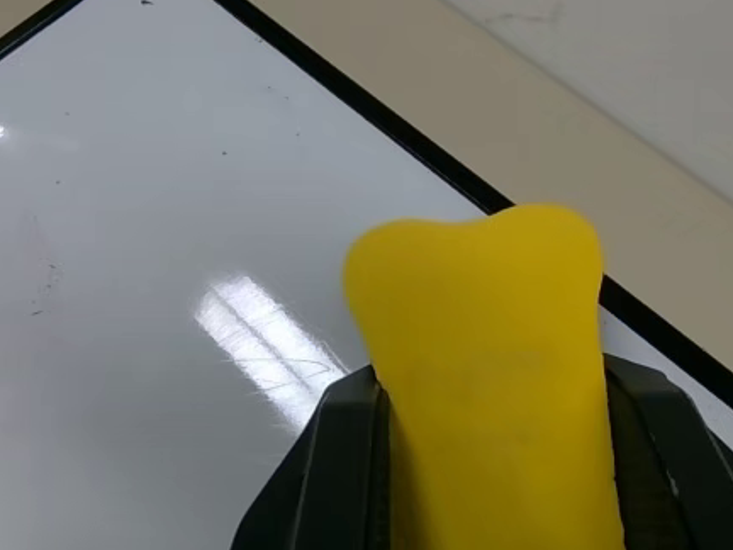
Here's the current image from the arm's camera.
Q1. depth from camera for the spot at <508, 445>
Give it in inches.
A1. 3.2

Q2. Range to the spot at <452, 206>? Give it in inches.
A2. 4.8

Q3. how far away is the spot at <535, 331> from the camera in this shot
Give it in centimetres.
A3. 8.9

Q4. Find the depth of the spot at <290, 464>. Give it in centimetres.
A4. 7.7

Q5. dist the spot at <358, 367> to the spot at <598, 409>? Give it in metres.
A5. 0.041

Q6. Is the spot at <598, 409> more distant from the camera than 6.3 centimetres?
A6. Yes

